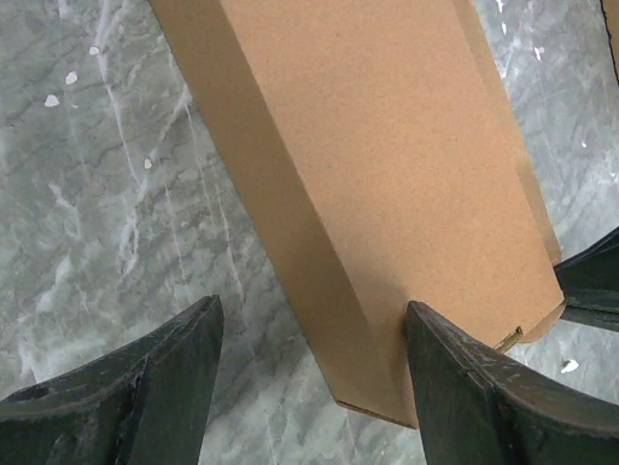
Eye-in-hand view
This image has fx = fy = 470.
Q1. The spot at pixel <343, 388> and the spot at pixel <295, 129>: which is further from the camera?
A. the spot at pixel <295, 129>
B. the spot at pixel <343, 388>
A1. B.

Q2. Quick one: the spot at pixel <18, 125> or the spot at pixel <133, 375>, which is farther out from the camera?
A. the spot at pixel <133, 375>
B. the spot at pixel <18, 125>
A2. B.

Q3. depth from camera for the spot at pixel <241, 85>
A. 9.4 centimetres
B. 14.8 centimetres
A3. B.

Q4. Report the depth value at the spot at pixel <241, 97>.
A. 7.4 centimetres
B. 15.1 centimetres
A4. B.

Q5. Please tell me the depth of the spot at pixel <597, 180> as seen from the camera.
A. 16.8 centimetres
B. 9.1 centimetres
C. 31.3 centimetres
D. 58.2 centimetres
A5. C.

Q6. Next, the distance between the spot at pixel <241, 85> and the spot at pixel <597, 180>.
A. 27.1 centimetres
B. 58.3 centimetres
A6. A.

